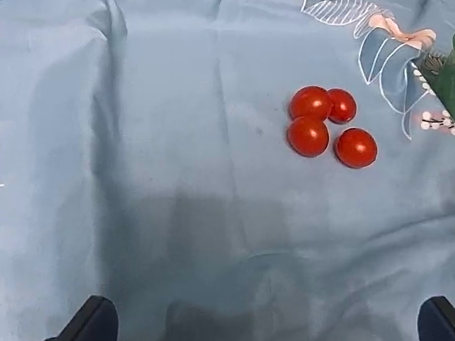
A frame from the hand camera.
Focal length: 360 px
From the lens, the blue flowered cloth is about 19.7 cm away.
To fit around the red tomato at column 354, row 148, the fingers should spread 2.9 cm.
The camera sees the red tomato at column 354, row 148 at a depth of 24.9 cm.
